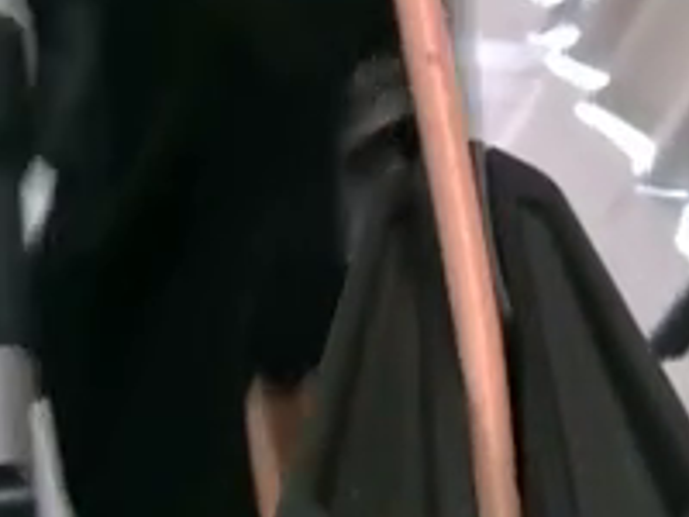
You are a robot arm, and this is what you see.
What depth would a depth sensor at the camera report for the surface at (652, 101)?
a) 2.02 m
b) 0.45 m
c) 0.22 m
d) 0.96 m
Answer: a
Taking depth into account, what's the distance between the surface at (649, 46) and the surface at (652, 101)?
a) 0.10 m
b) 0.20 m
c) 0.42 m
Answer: a
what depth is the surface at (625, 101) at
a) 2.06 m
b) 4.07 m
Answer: a
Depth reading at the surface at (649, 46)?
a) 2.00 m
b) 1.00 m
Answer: a
